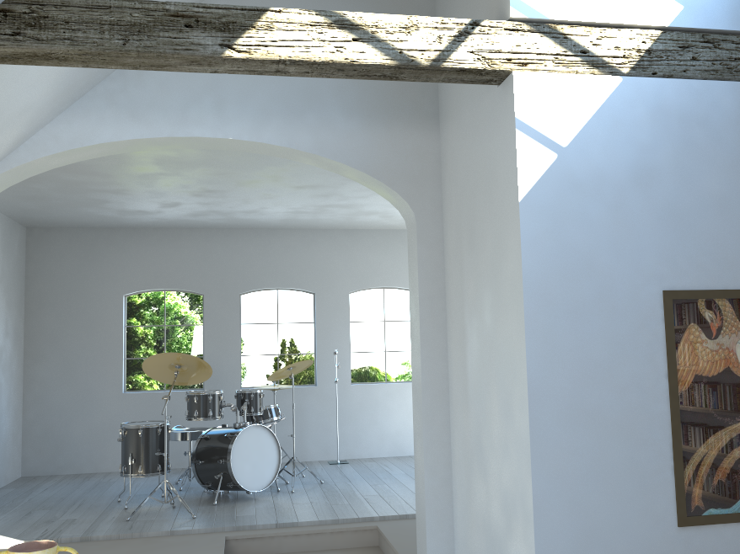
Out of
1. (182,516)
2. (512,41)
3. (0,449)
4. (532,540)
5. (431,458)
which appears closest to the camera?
(532,540)

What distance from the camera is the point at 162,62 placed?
321 cm

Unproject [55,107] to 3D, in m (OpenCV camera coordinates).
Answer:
(-1.73, -0.93, 4.14)

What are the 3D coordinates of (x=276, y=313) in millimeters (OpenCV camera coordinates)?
(-1188, 468, 9571)

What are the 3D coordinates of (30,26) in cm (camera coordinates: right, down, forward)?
(-137, -101, 306)

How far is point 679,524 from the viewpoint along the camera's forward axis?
326 centimetres

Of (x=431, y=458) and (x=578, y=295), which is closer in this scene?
(x=578, y=295)

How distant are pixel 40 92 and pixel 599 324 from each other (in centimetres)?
301

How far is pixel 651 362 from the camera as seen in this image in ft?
10.9

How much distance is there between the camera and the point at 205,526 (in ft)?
19.4

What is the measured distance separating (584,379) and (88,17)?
2.60 metres

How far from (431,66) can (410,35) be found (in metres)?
0.16

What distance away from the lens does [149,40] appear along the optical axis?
3121mm

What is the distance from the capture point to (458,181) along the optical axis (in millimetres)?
4237

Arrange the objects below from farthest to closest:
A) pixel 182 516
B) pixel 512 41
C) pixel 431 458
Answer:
pixel 182 516 > pixel 431 458 > pixel 512 41

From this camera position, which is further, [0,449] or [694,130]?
[0,449]

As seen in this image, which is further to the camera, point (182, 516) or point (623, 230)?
point (182, 516)

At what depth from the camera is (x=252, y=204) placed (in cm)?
798

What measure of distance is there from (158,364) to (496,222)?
4.15 metres

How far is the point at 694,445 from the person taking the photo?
131 inches

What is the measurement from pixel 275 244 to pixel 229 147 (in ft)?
16.4

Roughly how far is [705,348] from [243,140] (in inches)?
108

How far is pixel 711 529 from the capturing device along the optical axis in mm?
3292
